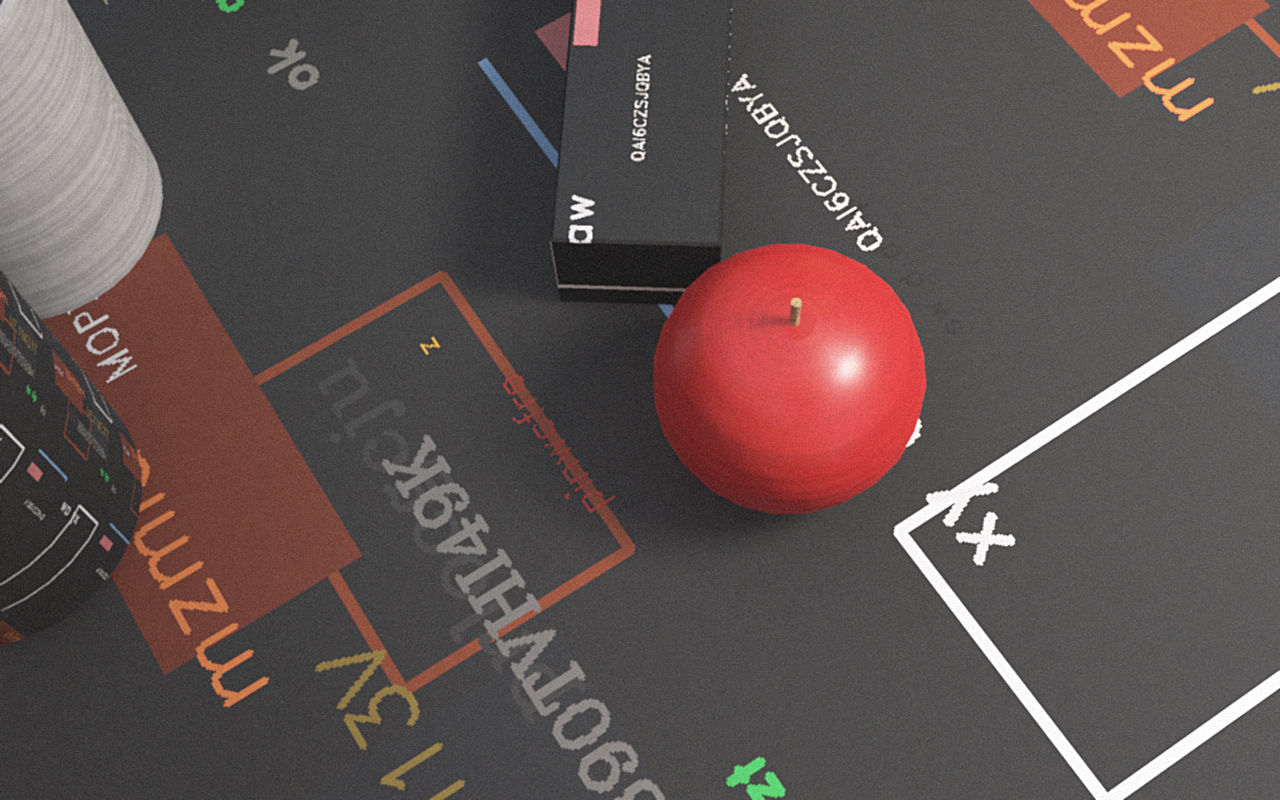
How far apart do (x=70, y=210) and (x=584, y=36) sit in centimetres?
15.2

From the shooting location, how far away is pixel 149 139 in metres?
0.508

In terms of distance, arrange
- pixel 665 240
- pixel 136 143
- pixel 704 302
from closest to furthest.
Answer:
1. pixel 704 302
2. pixel 665 240
3. pixel 136 143

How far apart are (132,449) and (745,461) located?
173 mm

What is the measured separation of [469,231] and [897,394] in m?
0.151

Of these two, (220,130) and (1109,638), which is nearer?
(1109,638)

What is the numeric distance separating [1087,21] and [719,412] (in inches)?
8.03

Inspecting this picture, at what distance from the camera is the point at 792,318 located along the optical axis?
1.303 ft

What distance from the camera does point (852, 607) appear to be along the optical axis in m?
0.438

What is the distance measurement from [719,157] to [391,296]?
10.6 centimetres

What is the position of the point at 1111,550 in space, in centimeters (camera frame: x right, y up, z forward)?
(12.7, -4.1, 44.2)

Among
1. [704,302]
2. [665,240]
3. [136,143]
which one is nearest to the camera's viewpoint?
[704,302]

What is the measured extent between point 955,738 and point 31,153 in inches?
11.13

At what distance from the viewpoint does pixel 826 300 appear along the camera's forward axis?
40.4cm

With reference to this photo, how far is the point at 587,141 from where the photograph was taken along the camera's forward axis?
1.506 ft

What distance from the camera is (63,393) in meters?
0.399

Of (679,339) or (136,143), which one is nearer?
(679,339)

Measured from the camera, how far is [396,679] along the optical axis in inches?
17.12

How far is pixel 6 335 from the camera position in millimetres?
365

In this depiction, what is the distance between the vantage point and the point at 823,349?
15.70 inches

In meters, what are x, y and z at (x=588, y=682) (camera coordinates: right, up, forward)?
(-0.014, -0.074, 0.433)

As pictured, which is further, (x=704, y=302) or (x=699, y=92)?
(x=699, y=92)

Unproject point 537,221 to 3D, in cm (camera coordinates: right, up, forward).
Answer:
(-3.1, 5.3, 49.1)
